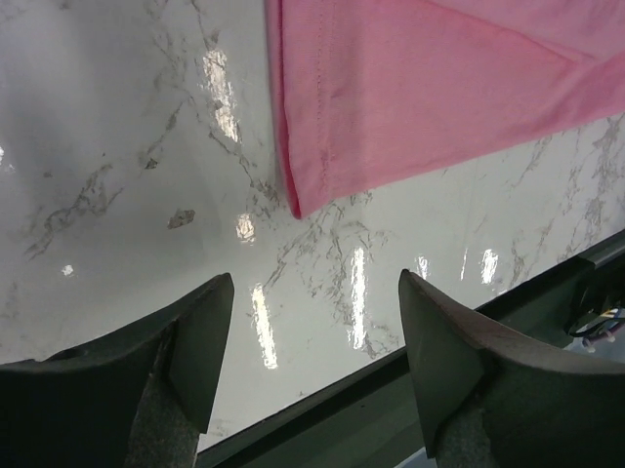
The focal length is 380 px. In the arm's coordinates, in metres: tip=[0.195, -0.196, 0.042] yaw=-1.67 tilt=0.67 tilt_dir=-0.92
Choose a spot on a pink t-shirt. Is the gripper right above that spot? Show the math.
Pink t-shirt: pixel (409, 97)
Spot straight below the gripper: (277, 249)
Error right in the image ≈ 0.069 m
Error up in the image ≈ 0.063 m
Image right, in the arm's axes = (cos(yaw), sin(yaw)) = (cos(-1.67), sin(-1.67)) = (-0.099, -0.995)
Image up, in the arm's axes = (-sin(yaw), cos(yaw)) = (0.995, -0.099)
Move = error right × image right + error up × image up = 0.069 × (-0.099, -0.995) + 0.063 × (0.995, -0.099) = (0.056, -0.075) m
New position = tip + move = (0.195, -0.196) + (0.056, -0.075) = (0.251, -0.271) m
Distance to move = √(0.056² + (-0.075)²) = 0.094 m
Lined up (within 0.02 m)? 0.094 ≥ 0.02, so no
